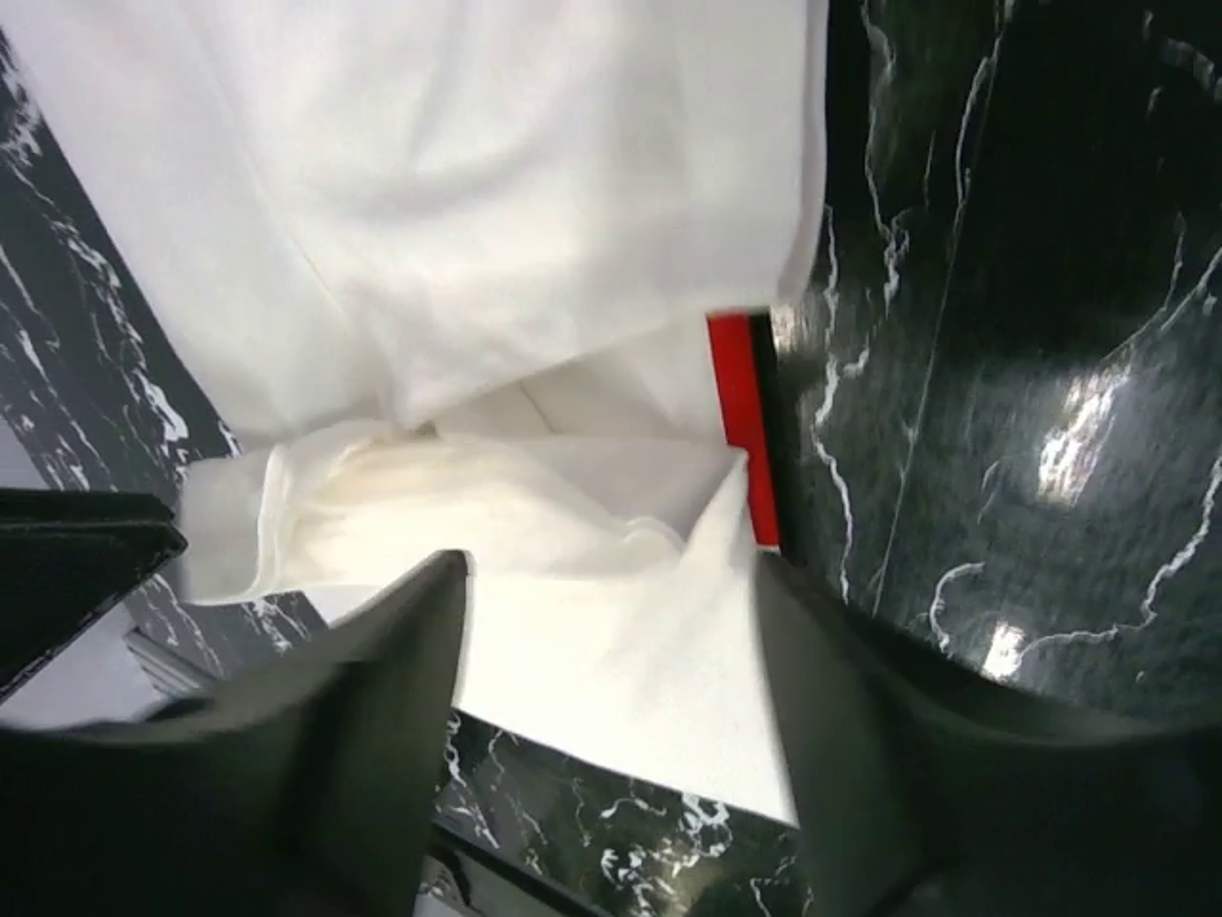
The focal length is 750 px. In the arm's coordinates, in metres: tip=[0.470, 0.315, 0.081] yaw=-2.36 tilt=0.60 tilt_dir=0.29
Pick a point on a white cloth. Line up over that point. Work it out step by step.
White cloth: at (461, 220)
Spot straight below the gripper: (729, 433)
Error right in the picture: about -0.074 m
Error up in the picture: about 0.045 m
Picture right, in the arm's axes = (cos(yaw), sin(yaw)) = (cos(-2.36), sin(-2.36)) = (-0.710, -0.704)
Picture up, in the arm's axes = (-sin(yaw), cos(yaw)) = (0.704, -0.710)
Move = error right * picture right + error up * picture up = -0.074 * (-0.710, -0.704) + 0.045 * (0.704, -0.710) = (0.084, 0.020) m
New position = tip + move = (0.470, 0.315) + (0.084, 0.020) = (0.554, 0.335) m
Length of the move = sqrt(0.084^2 + 0.020^2) = 0.086 m
Lined up already (within 0.02 m)? 0.086 >= 0.02, so no
